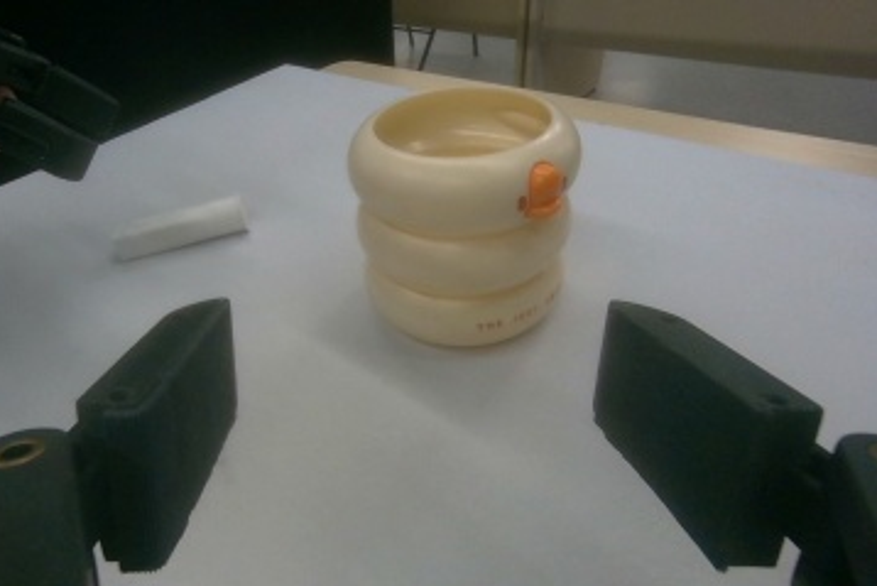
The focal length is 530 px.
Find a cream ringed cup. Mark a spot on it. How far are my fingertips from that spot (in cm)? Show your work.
Where the fingertips would meet: at (408, 325), depth ≈ 11.2 cm
Cream ringed cup: at (461, 207), depth ≈ 20.9 cm
Forward = object depth - fingertip depth = 20.9 - 11.2 = 9.7 cm
Right of the fingertips ≈ 2.9 cm
Down from the fingertips ≈ -4.1 cm
Total distance = √(forward² + right² + down²) = √(9.7² + 2.9² + (-4.1)²) = 10.9 cm
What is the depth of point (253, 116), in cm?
54.8
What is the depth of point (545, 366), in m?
0.25
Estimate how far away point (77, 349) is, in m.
0.30
